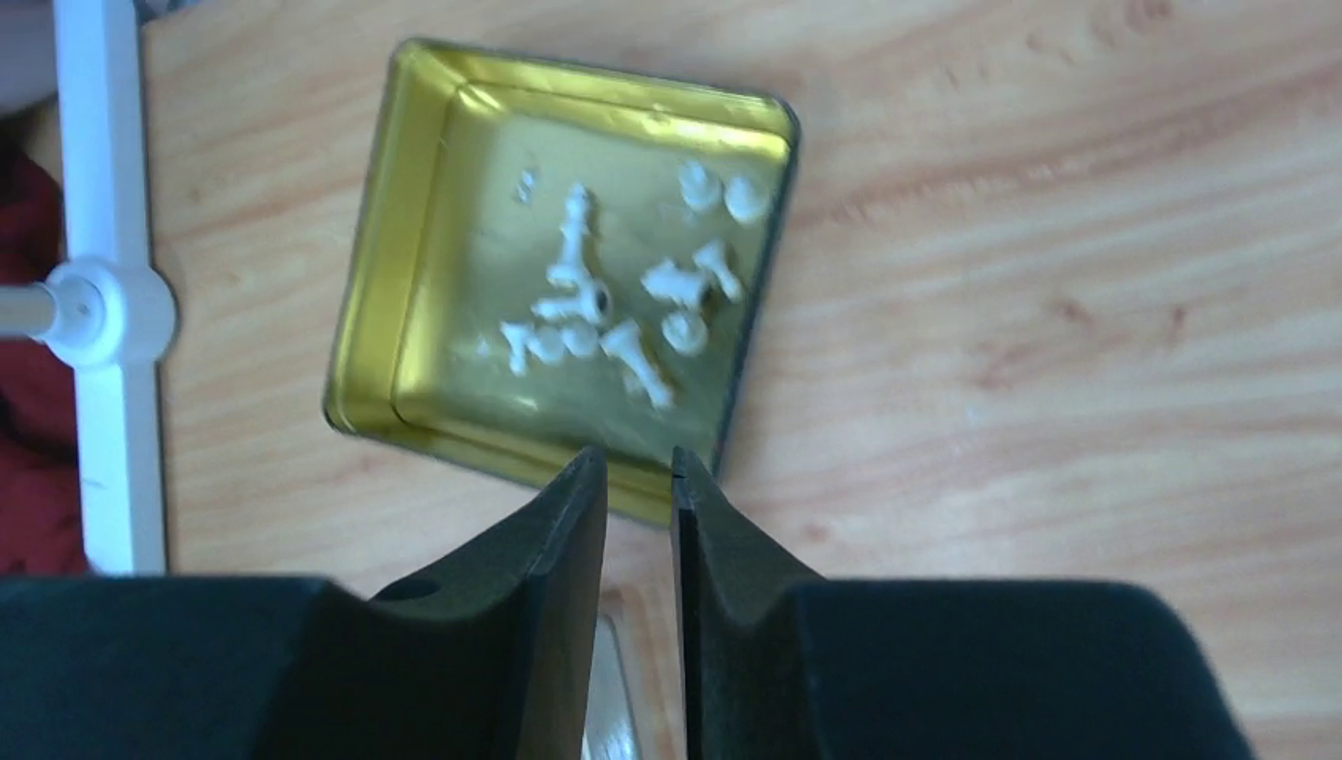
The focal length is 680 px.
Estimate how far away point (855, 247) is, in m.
0.296
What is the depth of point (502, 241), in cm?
32.6
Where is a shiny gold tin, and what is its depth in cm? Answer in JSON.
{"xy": [388, 269], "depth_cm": 31.1}
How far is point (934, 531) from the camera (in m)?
0.293
